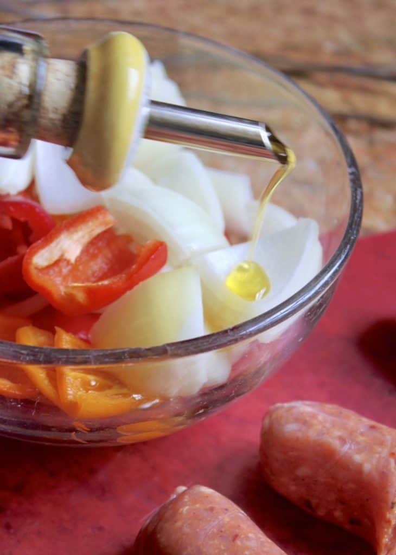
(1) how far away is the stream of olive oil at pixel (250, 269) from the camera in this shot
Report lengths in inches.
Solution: 12.4 inches or so.
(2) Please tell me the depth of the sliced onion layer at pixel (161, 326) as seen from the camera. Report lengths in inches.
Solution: It's about 11.3 inches away.
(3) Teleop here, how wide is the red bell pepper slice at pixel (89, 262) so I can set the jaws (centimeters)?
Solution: Best guess: 2.7 centimeters.
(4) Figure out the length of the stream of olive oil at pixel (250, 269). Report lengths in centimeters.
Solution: That's around 4.5 centimeters.
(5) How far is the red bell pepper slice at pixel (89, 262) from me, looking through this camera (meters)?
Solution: Around 0.306 meters.
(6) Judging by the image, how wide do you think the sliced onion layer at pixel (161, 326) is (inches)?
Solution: Somewhere near 1.3 inches.
